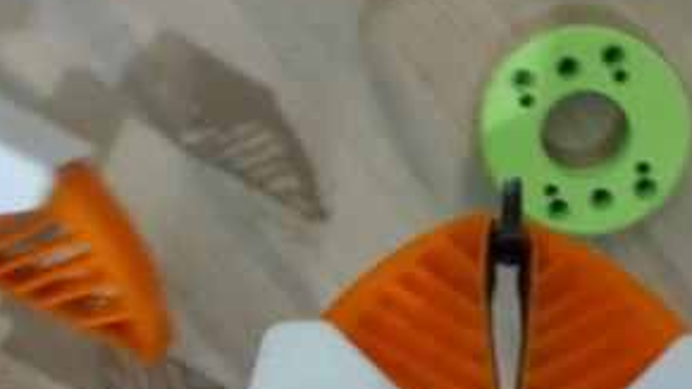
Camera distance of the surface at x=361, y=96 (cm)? Looks like 38.8 centimetres.
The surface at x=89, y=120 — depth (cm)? Somewhere near 41.5 centimetres.
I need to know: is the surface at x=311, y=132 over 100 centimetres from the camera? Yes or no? No.
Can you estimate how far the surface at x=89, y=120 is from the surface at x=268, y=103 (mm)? Just about 82 millimetres.
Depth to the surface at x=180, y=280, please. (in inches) Somewhere near 16.9 inches.
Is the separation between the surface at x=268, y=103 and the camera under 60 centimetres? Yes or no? Yes.
